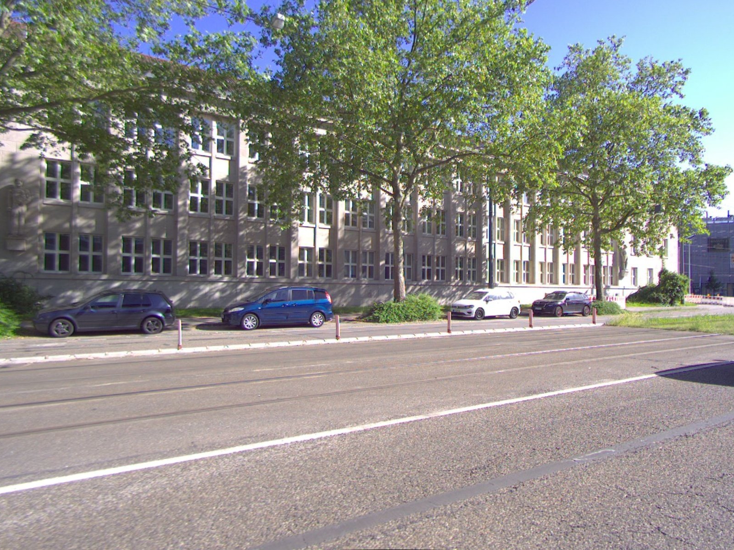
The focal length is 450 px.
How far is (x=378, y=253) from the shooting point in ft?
107

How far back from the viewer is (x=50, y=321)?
1482cm

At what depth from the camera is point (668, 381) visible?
281 inches

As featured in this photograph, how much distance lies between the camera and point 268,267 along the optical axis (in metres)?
35.0

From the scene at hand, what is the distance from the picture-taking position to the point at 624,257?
4742 cm

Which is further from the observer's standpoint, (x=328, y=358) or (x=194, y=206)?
(x=194, y=206)

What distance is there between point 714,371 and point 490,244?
31.2 m

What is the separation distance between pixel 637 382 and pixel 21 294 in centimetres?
2302

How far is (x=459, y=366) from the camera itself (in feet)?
28.2

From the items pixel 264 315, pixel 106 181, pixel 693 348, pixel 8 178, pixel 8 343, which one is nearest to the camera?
pixel 693 348

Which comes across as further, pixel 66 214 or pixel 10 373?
pixel 66 214

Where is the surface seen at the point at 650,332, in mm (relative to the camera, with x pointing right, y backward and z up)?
(9787, -14987, -1913)

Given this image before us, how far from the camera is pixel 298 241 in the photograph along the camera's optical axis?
98.1 ft

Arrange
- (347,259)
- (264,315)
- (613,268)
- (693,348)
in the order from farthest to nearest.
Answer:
(613,268) → (347,259) → (264,315) → (693,348)

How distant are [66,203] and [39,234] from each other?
1879 mm

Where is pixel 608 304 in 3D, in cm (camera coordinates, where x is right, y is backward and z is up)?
(1641, -2971, -191)

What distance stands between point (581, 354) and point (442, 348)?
329 centimetres

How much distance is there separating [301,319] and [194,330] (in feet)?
13.1

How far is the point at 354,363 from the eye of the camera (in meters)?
9.25

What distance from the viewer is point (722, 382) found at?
7.00m

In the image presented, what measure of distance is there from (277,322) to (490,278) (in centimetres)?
2479

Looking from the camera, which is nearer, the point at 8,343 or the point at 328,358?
the point at 328,358

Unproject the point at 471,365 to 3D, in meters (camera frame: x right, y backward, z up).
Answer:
(2.05, -8.69, -1.71)
